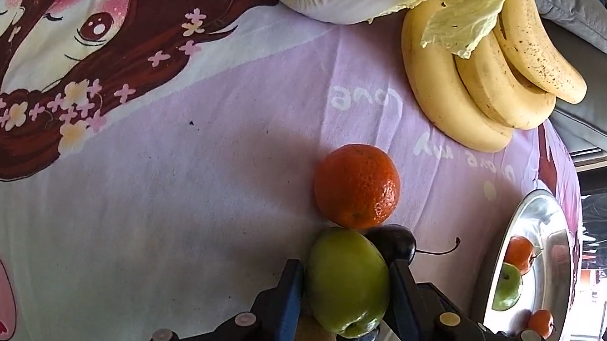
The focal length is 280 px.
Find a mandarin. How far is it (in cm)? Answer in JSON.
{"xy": [357, 186], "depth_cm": 11.2}
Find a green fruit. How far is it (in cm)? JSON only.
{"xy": [348, 284], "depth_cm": 10.3}
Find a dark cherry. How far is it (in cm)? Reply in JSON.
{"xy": [393, 243], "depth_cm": 13.7}
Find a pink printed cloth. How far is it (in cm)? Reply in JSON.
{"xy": [186, 202], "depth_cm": 10.3}
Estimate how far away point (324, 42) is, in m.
0.146
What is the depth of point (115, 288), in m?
0.081
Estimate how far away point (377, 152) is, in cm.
12.0
